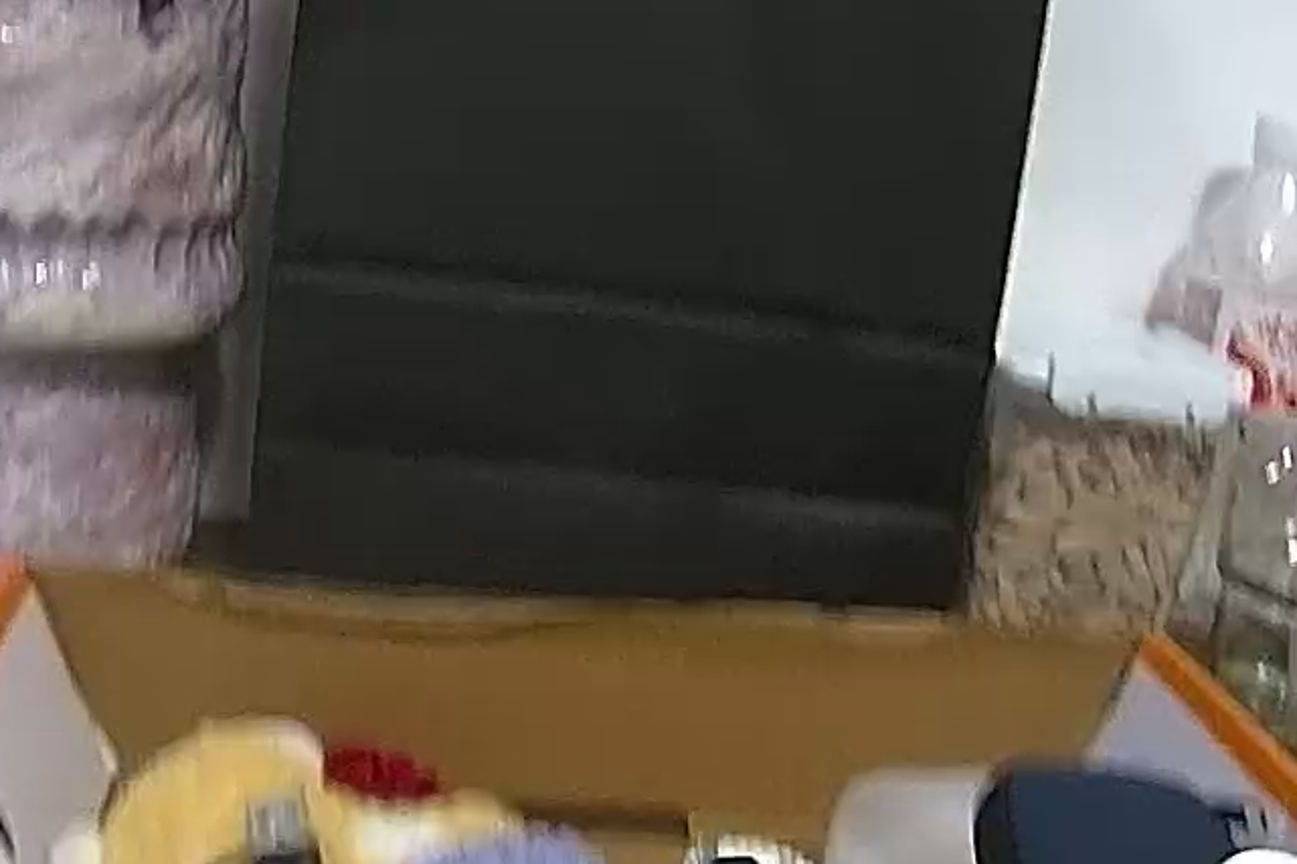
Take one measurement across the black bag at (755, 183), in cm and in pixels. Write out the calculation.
Actual span ≈ 25.4 cm
Edge pixels: (285, 124), (1014, 216)
Apparent span = √((1014 − 285)² + (216 − 124)²) = 735 px
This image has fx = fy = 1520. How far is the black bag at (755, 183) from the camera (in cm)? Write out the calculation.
Depth = focal length × actual span / apparent span = 1520 × 25.4 / 735 = 52.5 cm
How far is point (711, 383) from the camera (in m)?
0.532
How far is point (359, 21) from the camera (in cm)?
48.8
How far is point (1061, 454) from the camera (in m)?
0.547
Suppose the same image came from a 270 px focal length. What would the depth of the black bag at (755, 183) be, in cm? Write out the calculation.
Depth = focal length × actual span / apparent span = 270 × 25.4 / 735 = 9.3 cm
